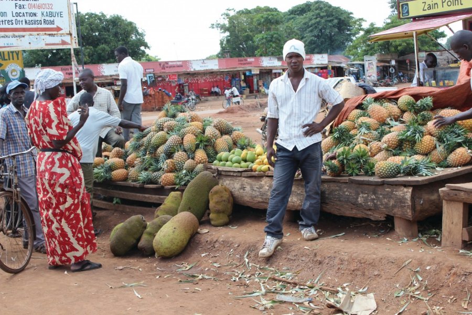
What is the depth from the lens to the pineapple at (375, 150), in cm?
539.5
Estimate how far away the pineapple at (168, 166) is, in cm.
703.5
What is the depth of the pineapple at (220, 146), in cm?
706.6
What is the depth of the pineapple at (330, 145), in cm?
585.9
